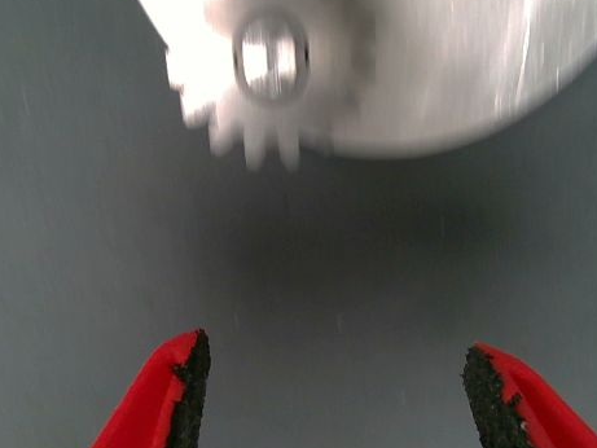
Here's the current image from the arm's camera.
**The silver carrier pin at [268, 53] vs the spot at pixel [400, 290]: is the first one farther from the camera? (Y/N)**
N

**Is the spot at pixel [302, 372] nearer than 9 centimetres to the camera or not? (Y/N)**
N

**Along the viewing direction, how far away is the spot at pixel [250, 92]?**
0.124 metres

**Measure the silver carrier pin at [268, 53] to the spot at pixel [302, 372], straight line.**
0.101 metres

